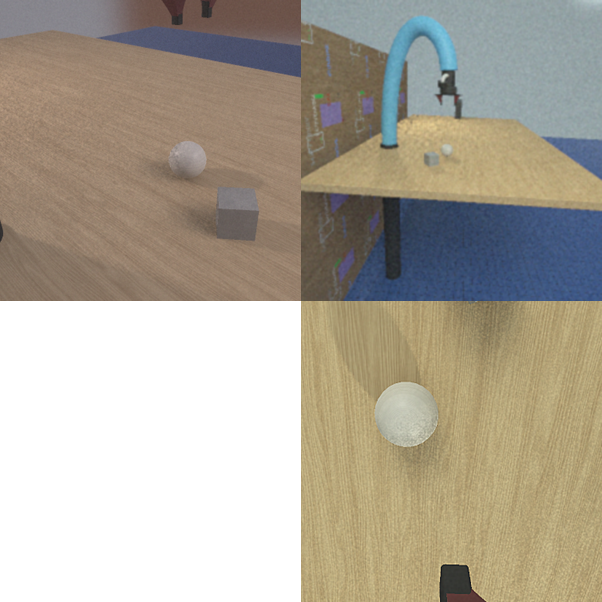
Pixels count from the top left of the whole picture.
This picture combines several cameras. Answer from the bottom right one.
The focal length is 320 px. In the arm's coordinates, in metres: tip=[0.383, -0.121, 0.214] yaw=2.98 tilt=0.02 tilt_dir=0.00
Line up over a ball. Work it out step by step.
Ball: pixel (406, 414)
Spot straight below the gripper: (407, 418)
Gap right in the picture ~ -0.001 m
Gap up in the picture ~ 0.004 m
Picture right, in the arm's axes = (cos(yaw), sin(yaw)) = (cos(2.98), sin(2.98)) = (-0.987, 0.161)
Picture up, in the arm's axes = (-sin(yaw), cos(yaw)) = (-0.161, -0.987)
Move = gap right * picture right + gap up * picture up = -0.001 * (-0.987, 0.161) + 0.004 * (-0.161, -0.987) = (0.000, -0.004) m
Target = tip + move = (0.383, -0.121) + (0.000, -0.004) = (0.383, -0.125) m
Distance to move = sqrt(0.000**2 + (-0.004)**2) = 0.004 m
Lined up before the move (within 0.02 m)? 0.004 < 0.02, so yes
